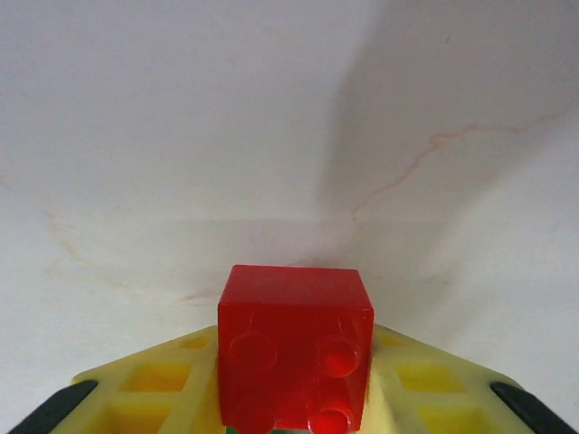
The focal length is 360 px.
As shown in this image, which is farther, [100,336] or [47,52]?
[100,336]

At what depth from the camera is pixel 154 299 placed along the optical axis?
10.5 centimetres

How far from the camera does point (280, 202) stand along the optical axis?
0.317ft

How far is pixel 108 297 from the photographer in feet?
0.35

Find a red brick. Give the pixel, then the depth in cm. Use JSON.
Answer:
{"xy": [294, 348], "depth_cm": 7.4}

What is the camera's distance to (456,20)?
0.275ft

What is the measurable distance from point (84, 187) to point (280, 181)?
54 mm

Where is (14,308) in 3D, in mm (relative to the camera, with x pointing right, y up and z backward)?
(-83, -28, -107)

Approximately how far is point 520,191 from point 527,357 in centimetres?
5.3

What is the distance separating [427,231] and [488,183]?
0.78 inches

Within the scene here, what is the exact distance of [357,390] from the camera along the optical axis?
7.4cm

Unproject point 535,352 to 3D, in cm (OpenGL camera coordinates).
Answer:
(7.5, -4.1, -10.7)

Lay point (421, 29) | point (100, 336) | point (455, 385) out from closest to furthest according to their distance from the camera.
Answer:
point (455, 385) < point (421, 29) < point (100, 336)

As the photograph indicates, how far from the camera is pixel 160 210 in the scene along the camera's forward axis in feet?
0.32

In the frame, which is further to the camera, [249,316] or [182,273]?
[182,273]

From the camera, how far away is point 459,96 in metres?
0.09

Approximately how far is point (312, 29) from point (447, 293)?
8.1 cm

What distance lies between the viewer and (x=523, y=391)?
0.06 m
